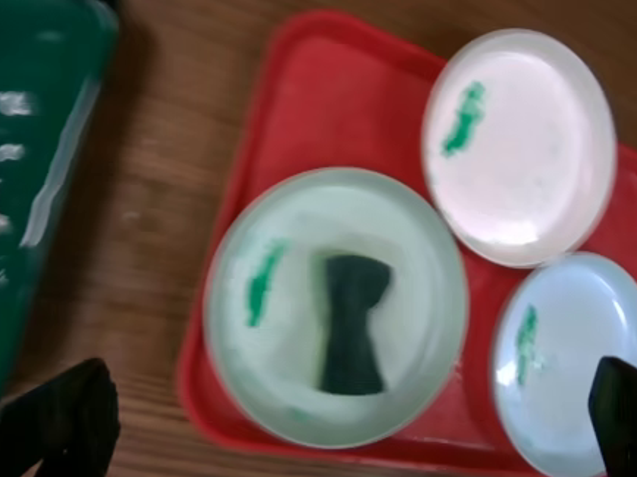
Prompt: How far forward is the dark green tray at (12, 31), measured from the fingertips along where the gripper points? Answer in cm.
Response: around 22.2 cm

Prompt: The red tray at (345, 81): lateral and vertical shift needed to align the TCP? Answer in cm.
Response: left by 0.7 cm and up by 0.6 cm

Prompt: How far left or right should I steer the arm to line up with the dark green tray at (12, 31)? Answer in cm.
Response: left by 19.9 cm

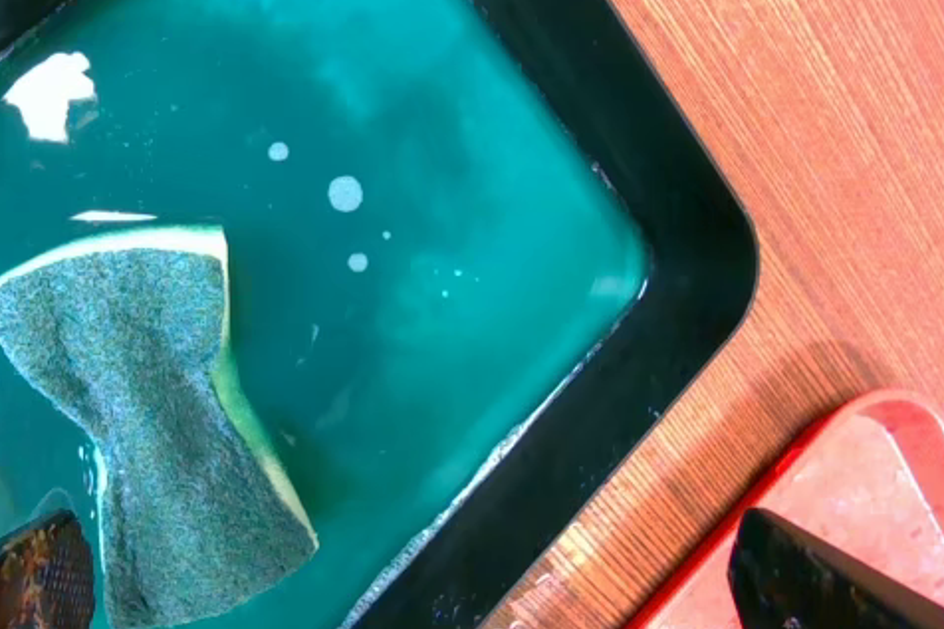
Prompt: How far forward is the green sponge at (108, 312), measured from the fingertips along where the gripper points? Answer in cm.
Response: around 5.7 cm

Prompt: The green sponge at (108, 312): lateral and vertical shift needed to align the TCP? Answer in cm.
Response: left by 6.6 cm and up by 1.1 cm

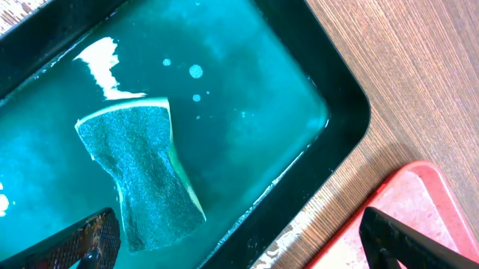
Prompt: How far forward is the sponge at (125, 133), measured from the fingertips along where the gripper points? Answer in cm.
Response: around 5.5 cm

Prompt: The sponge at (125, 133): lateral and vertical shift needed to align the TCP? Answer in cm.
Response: left by 6.5 cm and up by 1.2 cm

